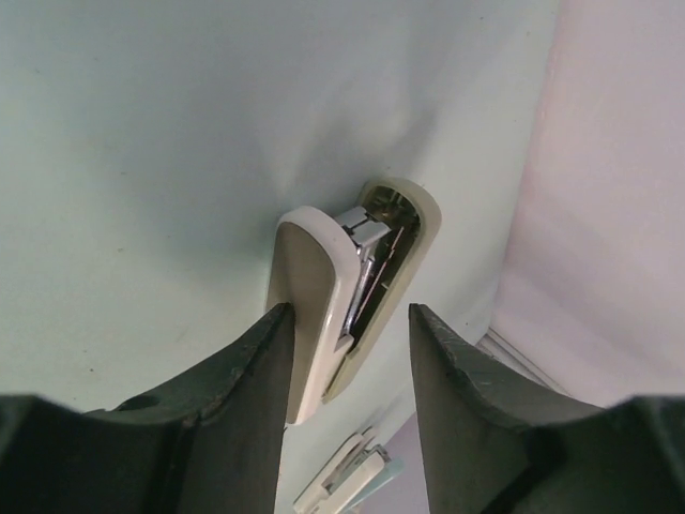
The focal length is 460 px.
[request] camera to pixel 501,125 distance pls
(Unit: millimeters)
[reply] 207 millimeters
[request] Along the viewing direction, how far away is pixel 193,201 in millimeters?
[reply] 107 millimeters
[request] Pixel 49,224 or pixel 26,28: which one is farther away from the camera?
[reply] Pixel 49,224
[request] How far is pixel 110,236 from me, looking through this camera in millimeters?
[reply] 97 millimeters
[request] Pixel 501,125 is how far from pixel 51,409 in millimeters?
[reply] 209 millimeters
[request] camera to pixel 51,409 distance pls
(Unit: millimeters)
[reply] 35 millimeters
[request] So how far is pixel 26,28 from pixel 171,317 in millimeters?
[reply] 81 millimeters
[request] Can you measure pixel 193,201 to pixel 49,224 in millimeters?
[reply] 30 millimeters
